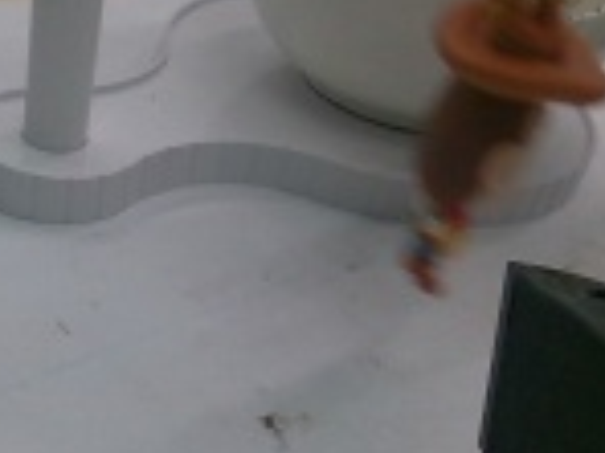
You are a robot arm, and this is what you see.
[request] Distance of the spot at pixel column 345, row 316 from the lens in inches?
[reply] 10.1 in
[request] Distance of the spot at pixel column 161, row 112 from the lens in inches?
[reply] 11.9 in
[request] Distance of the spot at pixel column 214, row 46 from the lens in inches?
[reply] 14.1 in
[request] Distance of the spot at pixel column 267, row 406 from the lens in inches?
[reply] 8.6 in
